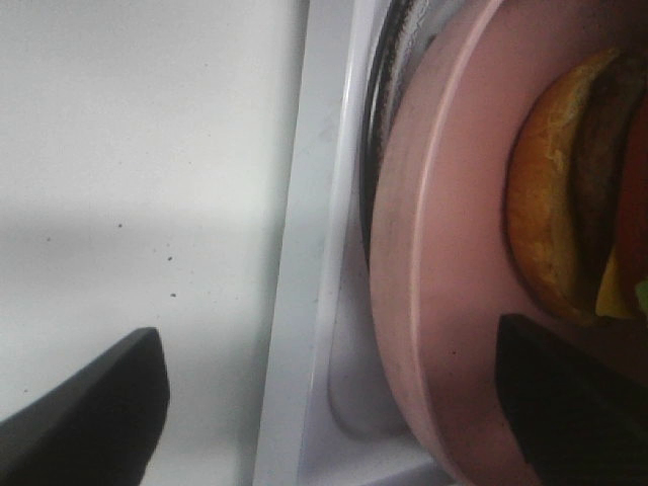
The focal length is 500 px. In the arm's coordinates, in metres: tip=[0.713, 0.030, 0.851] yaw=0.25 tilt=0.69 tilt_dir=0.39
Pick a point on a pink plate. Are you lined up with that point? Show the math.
Pink plate: pixel (443, 277)
Spot straight below the gripper: (181, 266)
Offset right in the image ≈ 0.074 m
Offset up in the image ≈ -0.004 m
Image right, in the arm's axes = (cos(yaw), sin(yaw)) = (cos(0.25), sin(0.25)) = (0.969, 0.247)
Image up, in the arm's axes = (-sin(yaw), cos(yaw)) = (-0.247, 0.969)
Move = offset right × image right + offset up × image up = 0.074 × (0.969, 0.247) + (-0.004) × (-0.247, 0.969) = (0.073, 0.014) m
Target = tip + move = (0.713, 0.030) + (0.073, 0.014) = (0.786, 0.044) m
Length of the move = √(0.073² + 0.014²) = 0.074 m
Lined up (within 0.02 m)? 0.074 ≥ 0.02, so no
